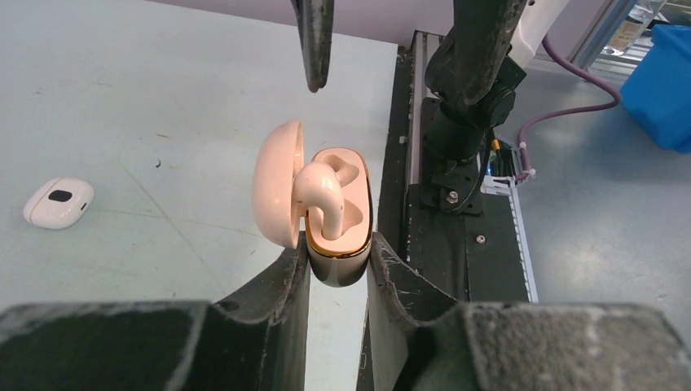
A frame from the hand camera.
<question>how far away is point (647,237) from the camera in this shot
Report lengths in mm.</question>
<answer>397 mm</answer>
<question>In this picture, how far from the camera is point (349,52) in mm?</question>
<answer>581 mm</answer>
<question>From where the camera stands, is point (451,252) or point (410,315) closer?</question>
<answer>point (410,315)</answer>
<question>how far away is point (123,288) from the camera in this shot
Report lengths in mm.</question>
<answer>301 mm</answer>
